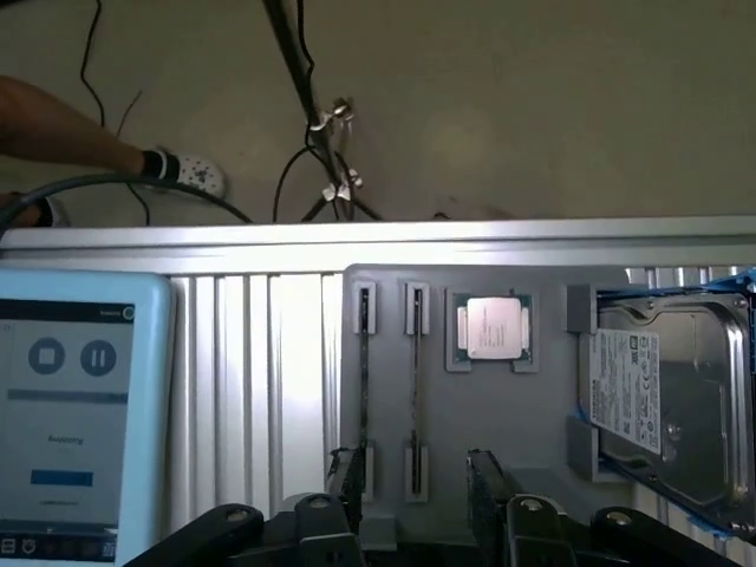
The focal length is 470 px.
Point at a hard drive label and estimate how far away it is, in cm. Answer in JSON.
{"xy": [623, 354], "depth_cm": 26.8}
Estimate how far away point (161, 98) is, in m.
1.24
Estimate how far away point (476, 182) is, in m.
1.21
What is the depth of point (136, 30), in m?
1.26
